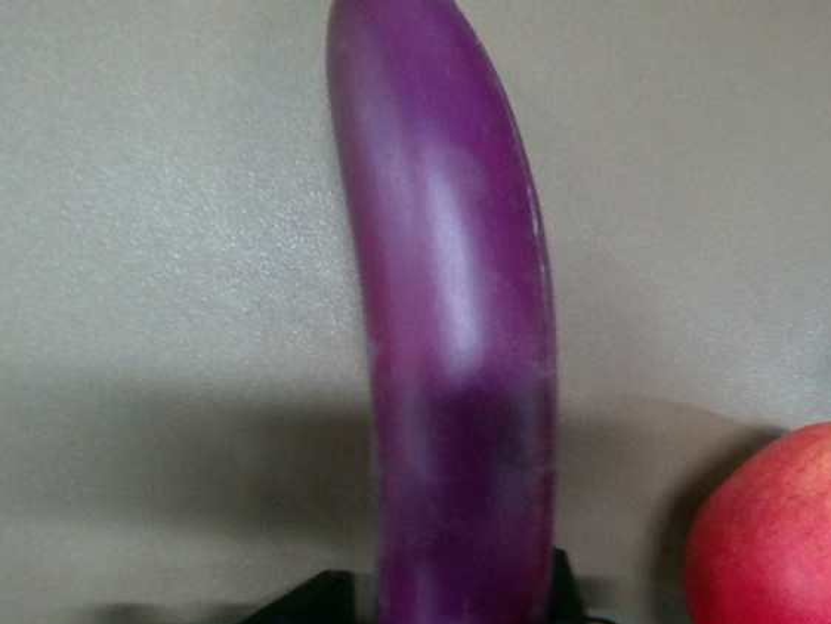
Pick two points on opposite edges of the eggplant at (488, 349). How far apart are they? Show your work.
Real size ≈ 3.6 cm
Edge pixels: (370, 360), (554, 343)
Size in the image = √((554 - 370)² + (360 - 343)²) = 185 px
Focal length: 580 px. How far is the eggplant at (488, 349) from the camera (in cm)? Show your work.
Distance from the camera = focal length · real size / size in the image = 580 · 3.6 / 185 = 11.3 cm
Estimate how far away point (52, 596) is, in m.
0.125
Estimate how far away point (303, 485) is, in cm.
13.7
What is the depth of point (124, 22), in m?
0.126
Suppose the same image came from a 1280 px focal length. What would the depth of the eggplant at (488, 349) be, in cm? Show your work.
Distance from the camera = focal length · real size / size in the image = 1280 · 3.6 / 185 = 24.9 cm
